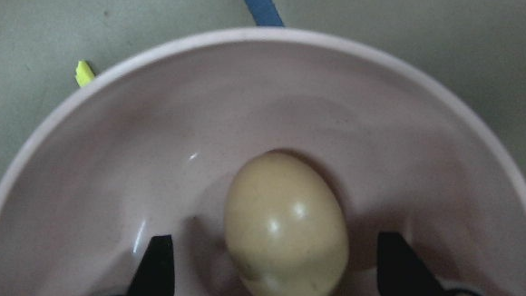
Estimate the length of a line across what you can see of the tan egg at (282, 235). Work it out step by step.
Real size ≈ 4.3 cm
Edges: (232, 257), (341, 210)
Size in the image = √((341 − 232)² + (257 − 210)²) = 119 px
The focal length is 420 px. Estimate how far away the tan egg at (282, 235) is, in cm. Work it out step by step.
Distance = focal length × real size ÷ size in the image = 420 × 4.3 ÷ 119 = 15.2 cm
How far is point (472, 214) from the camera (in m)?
0.125
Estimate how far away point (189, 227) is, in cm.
17.0
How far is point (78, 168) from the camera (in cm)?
13.0
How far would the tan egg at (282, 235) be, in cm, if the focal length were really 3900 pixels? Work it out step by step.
Distance = focal length × real size ÷ size in the image = 3900 × 4.3 ÷ 119 = 140.9 cm
